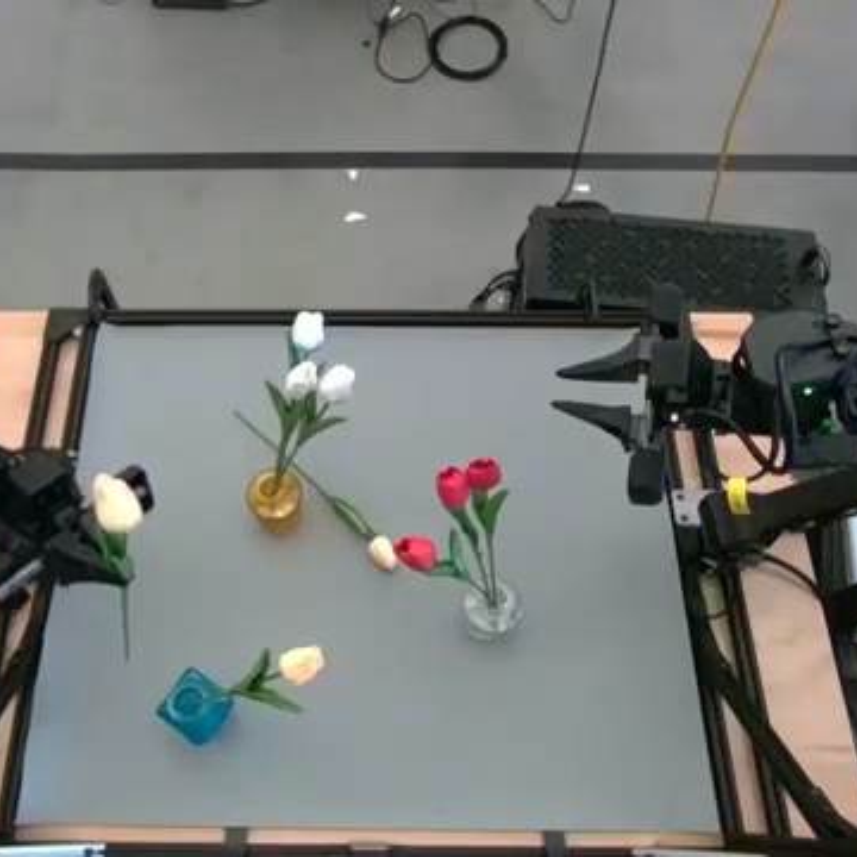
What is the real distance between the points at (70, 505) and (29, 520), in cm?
3.8
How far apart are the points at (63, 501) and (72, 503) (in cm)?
0.9
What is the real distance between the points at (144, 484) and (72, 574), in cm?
11.1
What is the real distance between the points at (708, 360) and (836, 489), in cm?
34.4
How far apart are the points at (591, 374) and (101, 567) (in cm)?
47.5
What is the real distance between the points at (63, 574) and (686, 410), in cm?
56.2
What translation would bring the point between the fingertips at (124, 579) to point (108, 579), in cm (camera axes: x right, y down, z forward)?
-1.7, 0.1, 0.5
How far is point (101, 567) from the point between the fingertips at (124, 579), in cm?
2.4
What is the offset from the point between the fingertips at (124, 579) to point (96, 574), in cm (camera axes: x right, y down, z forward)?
-2.9, -0.3, 0.9
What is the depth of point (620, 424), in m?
0.636
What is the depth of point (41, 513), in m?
0.706
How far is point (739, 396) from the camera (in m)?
0.605
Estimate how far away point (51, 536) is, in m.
0.699
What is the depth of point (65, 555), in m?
0.688
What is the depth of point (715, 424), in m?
0.621
